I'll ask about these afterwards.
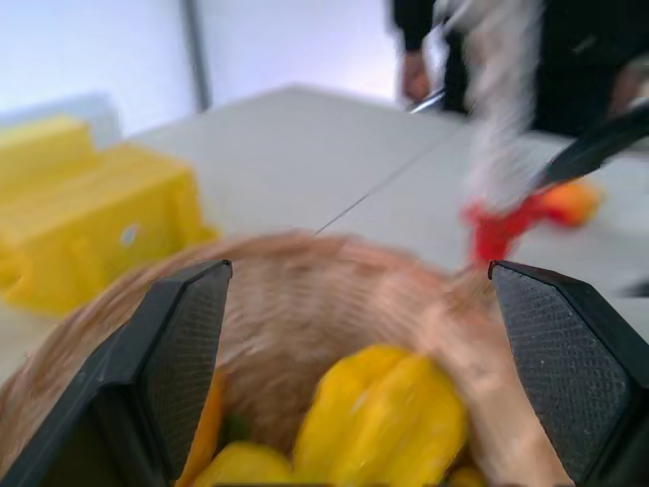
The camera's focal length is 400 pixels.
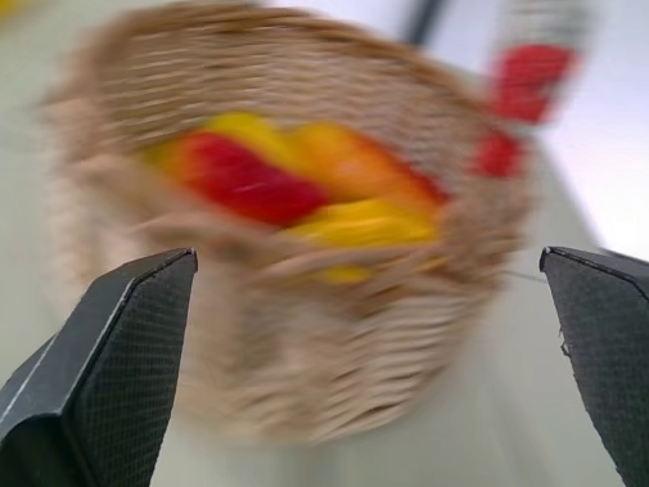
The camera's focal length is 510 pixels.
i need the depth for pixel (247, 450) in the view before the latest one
16.5 centimetres
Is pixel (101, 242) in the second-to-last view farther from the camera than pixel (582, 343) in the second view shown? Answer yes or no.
yes
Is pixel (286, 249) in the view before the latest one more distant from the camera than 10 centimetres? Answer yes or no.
yes
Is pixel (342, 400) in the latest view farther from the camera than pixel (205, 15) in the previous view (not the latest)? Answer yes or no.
no
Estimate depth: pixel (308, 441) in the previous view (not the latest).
17.3 centimetres
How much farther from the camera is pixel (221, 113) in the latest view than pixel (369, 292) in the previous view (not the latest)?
7.7 centimetres
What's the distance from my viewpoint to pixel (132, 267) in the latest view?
8.2 centimetres
